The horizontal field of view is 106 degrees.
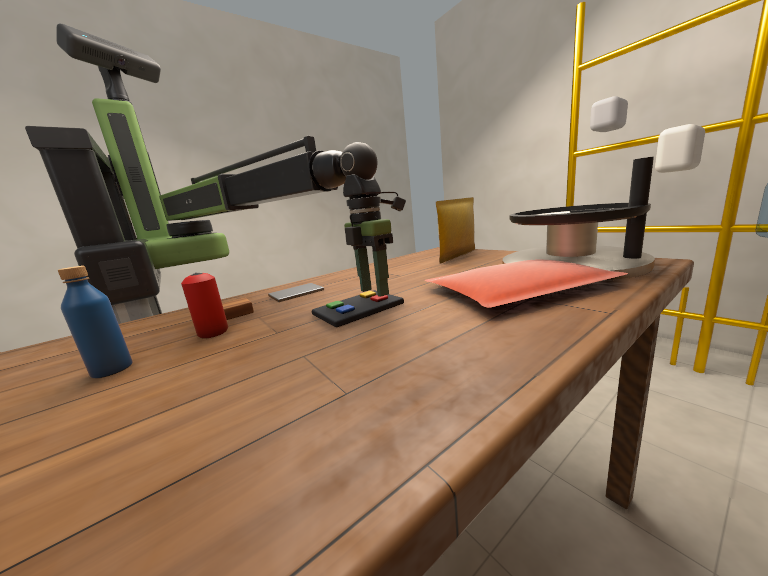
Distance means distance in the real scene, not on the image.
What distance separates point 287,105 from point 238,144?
586mm

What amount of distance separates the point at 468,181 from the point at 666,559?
2649mm

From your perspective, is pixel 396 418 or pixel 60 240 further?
pixel 60 240

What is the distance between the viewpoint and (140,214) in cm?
109.2

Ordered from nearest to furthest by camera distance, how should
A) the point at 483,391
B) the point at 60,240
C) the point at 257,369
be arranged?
1. the point at 483,391
2. the point at 257,369
3. the point at 60,240

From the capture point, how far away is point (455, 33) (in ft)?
8.251

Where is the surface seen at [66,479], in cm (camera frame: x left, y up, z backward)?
(30.5, -18.4, -27.8)

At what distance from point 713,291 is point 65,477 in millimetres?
2233

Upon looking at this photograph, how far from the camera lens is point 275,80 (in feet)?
8.191

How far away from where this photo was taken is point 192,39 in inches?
83.89

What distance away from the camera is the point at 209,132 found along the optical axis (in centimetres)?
227.4

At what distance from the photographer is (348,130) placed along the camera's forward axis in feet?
9.719

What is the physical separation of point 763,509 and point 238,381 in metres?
1.553

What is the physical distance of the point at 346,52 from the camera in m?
2.831

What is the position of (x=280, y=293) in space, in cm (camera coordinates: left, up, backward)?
(30.4, -1.6, -85.1)

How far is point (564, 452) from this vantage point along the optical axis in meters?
1.158

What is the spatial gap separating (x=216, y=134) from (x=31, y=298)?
1.647 metres

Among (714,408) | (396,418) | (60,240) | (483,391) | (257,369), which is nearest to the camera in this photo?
(396,418)

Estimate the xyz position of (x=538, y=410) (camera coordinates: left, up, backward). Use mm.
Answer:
(-162, -128, -303)

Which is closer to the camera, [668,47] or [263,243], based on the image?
[668,47]

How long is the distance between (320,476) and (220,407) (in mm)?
187

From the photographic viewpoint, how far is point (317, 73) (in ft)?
8.847

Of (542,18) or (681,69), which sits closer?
(681,69)
